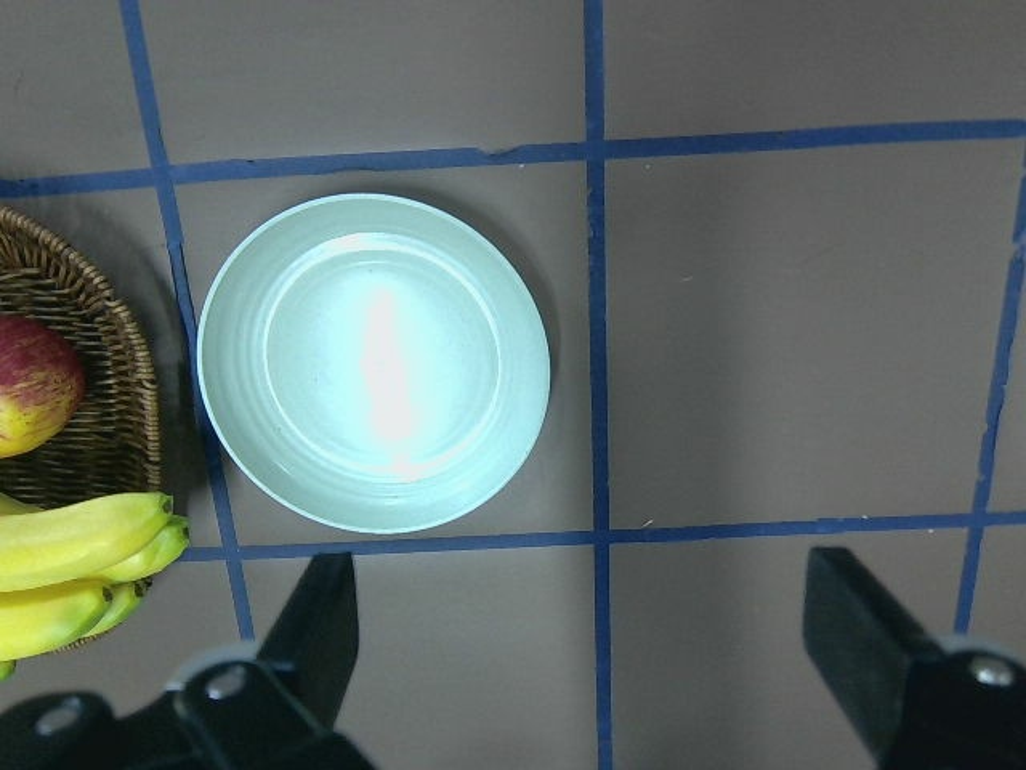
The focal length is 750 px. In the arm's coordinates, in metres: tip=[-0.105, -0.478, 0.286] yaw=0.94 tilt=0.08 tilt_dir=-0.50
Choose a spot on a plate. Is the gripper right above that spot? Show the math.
Plate: pixel (372, 364)
Spot straight below the gripper: (550, 310)
Error right in the picture ≈ -0.103 m
Error up in the picture ≈ -0.028 m
Picture right, in the arm's axes = (cos(yaw), sin(yaw)) = (cos(0.94), sin(0.94)) = (0.590, 0.808)
Picture up, in the arm's axes = (-sin(yaw), cos(yaw)) = (-0.808, 0.590)
Move = error right × picture right + error up × picture up = -0.103 × (0.590, 0.808) + (-0.028) × (-0.808, 0.590) = (-0.038, -0.100) m
Goal = tip + move = (-0.105, -0.478) + (-0.038, -0.100) = (-0.143, -0.578) m
Distance to move = √((-0.038)² + (-0.100)²) = 0.107 m
Lined up (within 0.02 m)? 0.107 ≥ 0.02, so no
